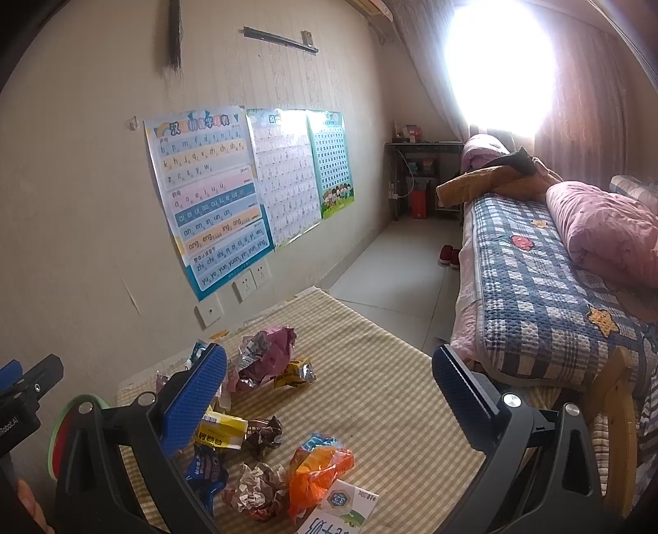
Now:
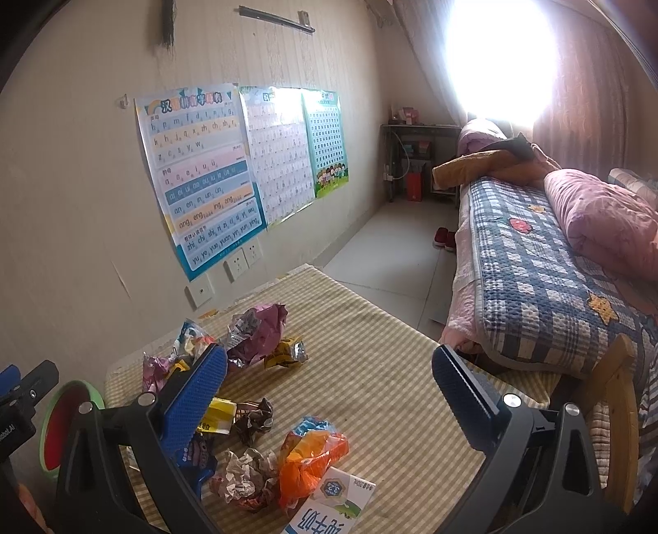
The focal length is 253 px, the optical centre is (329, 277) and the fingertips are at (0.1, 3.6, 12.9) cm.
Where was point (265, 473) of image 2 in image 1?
[275, 485]
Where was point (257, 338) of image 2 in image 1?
[267, 359]
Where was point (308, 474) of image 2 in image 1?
[315, 485]
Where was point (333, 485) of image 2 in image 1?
[339, 496]
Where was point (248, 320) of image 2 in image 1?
[258, 342]
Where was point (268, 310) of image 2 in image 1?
[278, 333]
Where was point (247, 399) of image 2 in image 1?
[257, 417]
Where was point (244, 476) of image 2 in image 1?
[256, 488]
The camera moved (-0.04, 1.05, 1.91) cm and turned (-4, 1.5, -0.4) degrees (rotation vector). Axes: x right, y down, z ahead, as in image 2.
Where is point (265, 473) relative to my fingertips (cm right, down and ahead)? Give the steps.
Match in image 1: (275, 485)
Lens distortion: too large to triangulate
Depth by eye ≈ 20.0 cm
Right of the camera ≈ -6.7 cm
Down from the camera ≈ 20.6 cm
Offset = (right, down, depth) - fingertips = (-6.7, 20.6, 20.0) - (0.1, 3.6, 12.9) = (-6.8, 17.0, 7.1) cm
Between the fingers? no
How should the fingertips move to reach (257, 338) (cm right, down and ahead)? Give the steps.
Match in image 1: (267, 359)
Lens distortion: small
Without the rotation = (267, 359) rotated by (4, -1.5, 0.4) degrees = (261, 340)
Shift in x = 261 - 257 = 4 px, too small to triangulate
Depth by eye ≈ 35.0 cm
Right of the camera ≈ -10.5 cm
Down from the camera ≈ 8.8 cm
Offset = (right, down, depth) - fingertips = (-10.5, 8.8, 35.0) - (0.1, 3.6, 12.9) = (-10.6, 5.2, 22.1) cm
Between the fingers? no
